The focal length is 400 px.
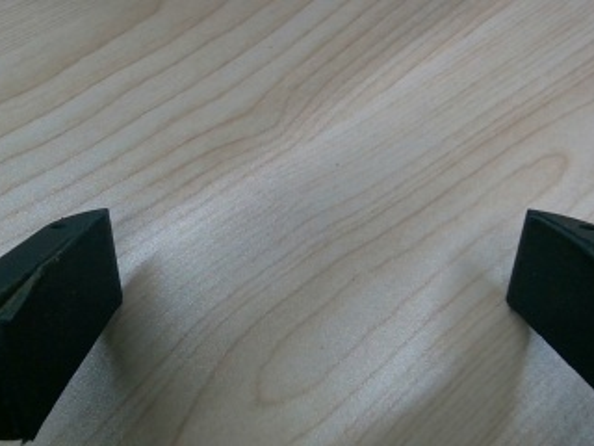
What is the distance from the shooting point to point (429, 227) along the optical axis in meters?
0.096

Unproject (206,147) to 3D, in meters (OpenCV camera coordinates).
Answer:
(-0.023, -0.019, 0.101)

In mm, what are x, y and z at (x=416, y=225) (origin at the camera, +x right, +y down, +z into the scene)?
(28, 1, 96)

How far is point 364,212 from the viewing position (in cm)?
9.6

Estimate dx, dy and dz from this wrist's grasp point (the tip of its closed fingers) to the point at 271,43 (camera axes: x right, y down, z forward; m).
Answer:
(-0.012, -0.060, 0.003)

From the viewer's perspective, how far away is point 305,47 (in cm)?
11.7

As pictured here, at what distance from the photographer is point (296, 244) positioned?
0.092 m

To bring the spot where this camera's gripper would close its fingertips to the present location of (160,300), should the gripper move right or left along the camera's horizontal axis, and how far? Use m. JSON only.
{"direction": "left", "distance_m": 0.034}

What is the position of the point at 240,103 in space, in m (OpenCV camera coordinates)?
(-0.015, -0.032, 0.108)

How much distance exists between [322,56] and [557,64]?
0.068m

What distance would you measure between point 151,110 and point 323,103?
46 millimetres

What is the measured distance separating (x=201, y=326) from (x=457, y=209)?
6.5cm

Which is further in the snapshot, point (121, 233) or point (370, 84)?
point (370, 84)

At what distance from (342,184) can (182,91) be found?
5.0cm

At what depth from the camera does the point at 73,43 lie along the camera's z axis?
11.3 centimetres

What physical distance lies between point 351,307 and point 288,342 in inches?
0.61

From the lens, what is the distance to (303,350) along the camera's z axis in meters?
0.083

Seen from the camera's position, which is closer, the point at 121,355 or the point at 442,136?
the point at 121,355

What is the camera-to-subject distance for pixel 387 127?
0.107 meters

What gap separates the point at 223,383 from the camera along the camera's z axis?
0.262ft

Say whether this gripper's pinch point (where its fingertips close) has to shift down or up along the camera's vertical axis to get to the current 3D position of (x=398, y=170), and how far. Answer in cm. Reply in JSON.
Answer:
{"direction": "up", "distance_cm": 2.1}

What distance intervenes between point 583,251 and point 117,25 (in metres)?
0.129

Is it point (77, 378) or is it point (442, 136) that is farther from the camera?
point (442, 136)

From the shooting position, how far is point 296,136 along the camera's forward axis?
0.341ft

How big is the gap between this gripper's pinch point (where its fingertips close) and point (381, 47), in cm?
6.2
